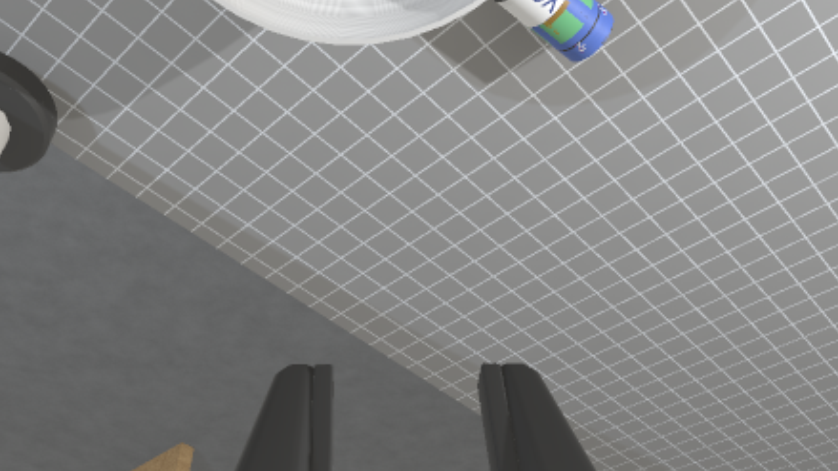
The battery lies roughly 35.1 cm from the fingertips.
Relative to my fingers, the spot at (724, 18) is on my right.
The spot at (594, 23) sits 36.4 cm from the gripper's fingertips.
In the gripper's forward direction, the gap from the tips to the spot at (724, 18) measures 34.8 cm.
